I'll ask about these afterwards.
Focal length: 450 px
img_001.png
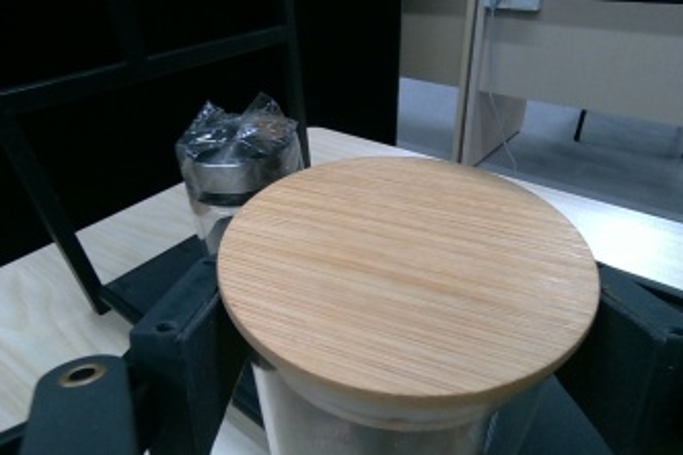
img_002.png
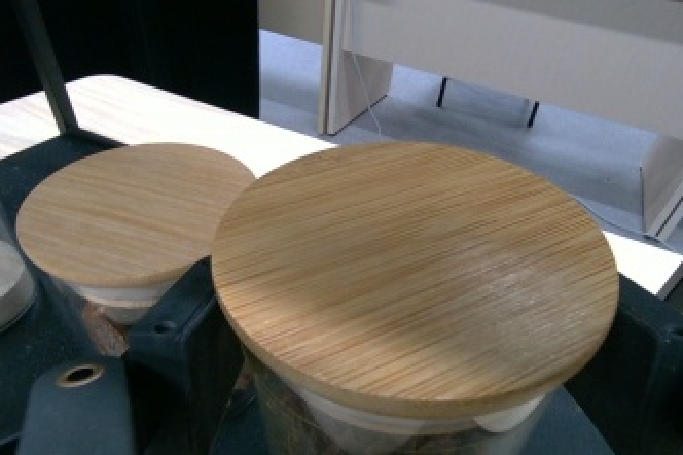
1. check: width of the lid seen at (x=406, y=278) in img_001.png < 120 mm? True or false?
True.
